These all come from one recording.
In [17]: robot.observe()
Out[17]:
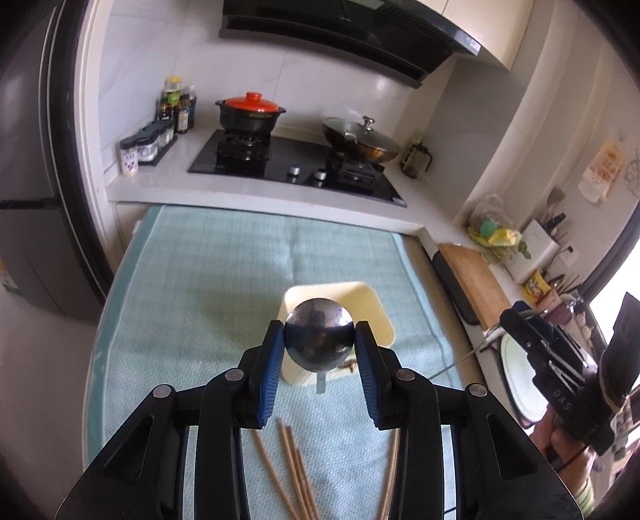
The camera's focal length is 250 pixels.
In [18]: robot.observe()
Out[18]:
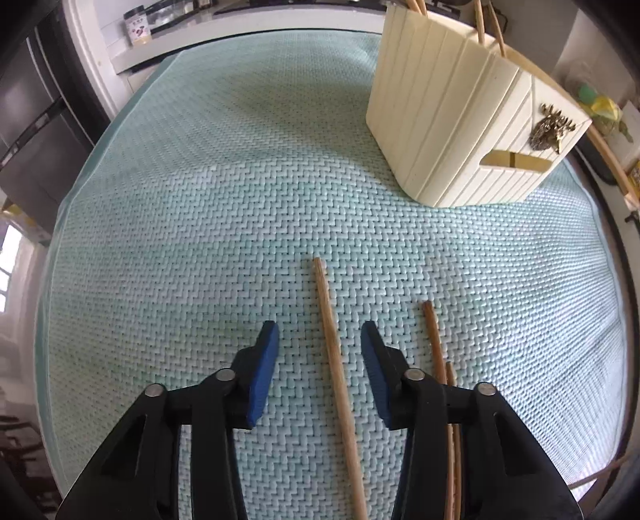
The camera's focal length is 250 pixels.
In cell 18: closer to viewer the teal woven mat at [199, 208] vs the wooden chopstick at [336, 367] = wooden chopstick
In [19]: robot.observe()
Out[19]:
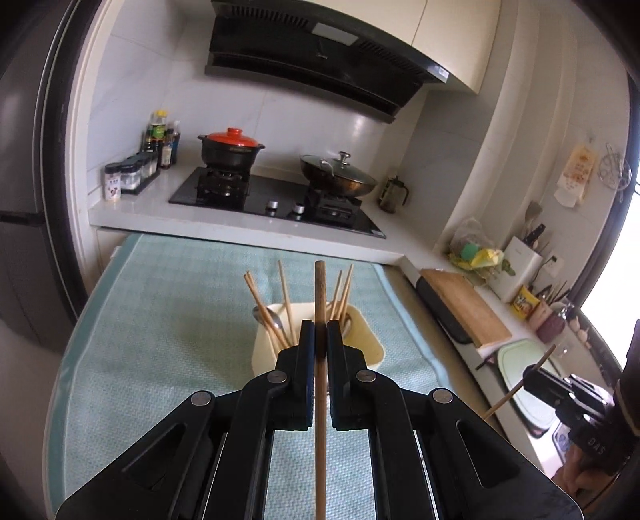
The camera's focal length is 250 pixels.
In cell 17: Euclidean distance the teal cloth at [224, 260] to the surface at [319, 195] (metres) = 0.356
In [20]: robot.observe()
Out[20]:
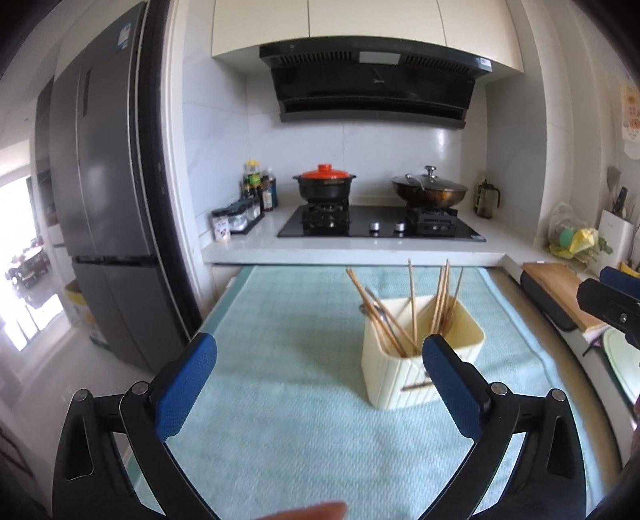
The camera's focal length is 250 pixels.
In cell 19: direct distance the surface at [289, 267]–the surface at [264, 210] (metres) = 0.237
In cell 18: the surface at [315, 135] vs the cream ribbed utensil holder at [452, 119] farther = surface at [315, 135]
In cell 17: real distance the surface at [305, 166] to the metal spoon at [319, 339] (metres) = 0.830
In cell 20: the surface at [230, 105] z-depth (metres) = 0.883
